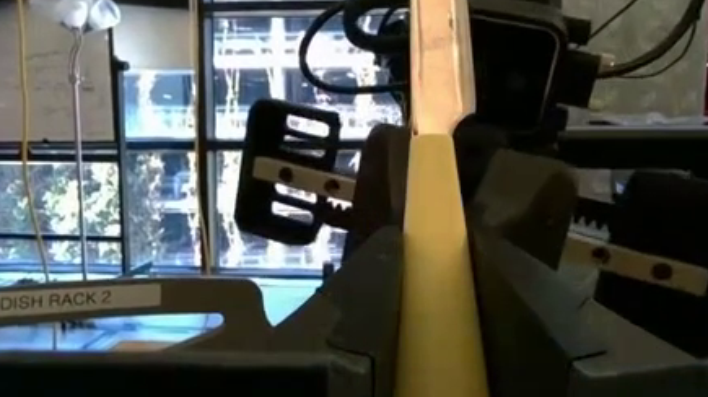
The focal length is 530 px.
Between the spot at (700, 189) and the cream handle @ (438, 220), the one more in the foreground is the cream handle @ (438, 220).
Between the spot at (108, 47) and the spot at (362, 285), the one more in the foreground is the spot at (362, 285).
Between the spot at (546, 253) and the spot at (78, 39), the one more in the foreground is the spot at (546, 253).
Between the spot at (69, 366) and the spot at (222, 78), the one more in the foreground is the spot at (69, 366).
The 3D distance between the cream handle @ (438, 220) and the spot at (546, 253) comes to 8.7 cm.
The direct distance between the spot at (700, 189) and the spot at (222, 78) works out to 316.9 cm.
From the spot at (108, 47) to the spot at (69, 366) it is 330.1 cm.
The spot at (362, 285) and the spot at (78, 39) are 310.6 cm apart.
